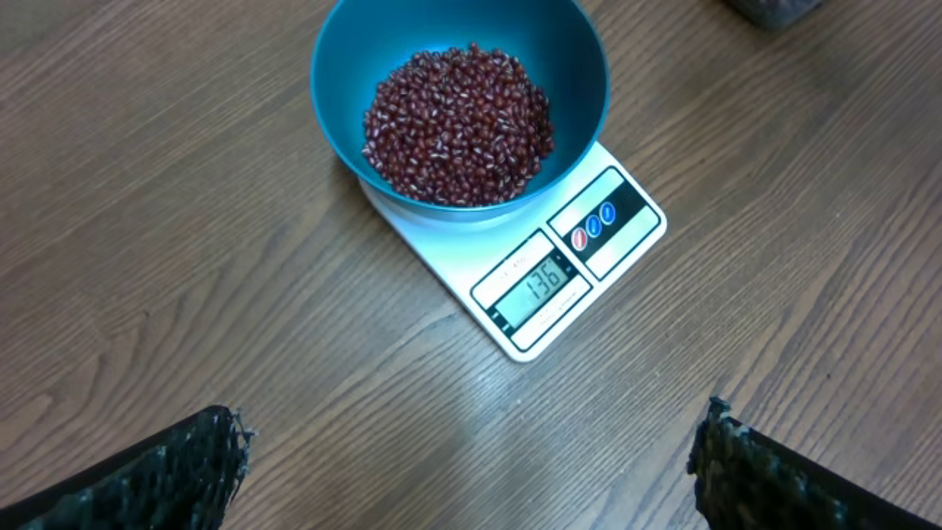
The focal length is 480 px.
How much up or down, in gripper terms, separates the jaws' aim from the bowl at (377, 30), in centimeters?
Up: 7.4 cm
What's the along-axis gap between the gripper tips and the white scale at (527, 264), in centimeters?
About 22.2 cm
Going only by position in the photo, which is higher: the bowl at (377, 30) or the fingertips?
The bowl at (377, 30)
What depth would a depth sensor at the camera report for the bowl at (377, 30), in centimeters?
About 30.3 cm
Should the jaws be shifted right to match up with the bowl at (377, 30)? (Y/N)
N
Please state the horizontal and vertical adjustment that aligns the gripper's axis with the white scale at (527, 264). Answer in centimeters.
Right: 3.7 cm, then down: 6.9 cm
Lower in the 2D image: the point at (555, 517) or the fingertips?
The point at (555, 517)
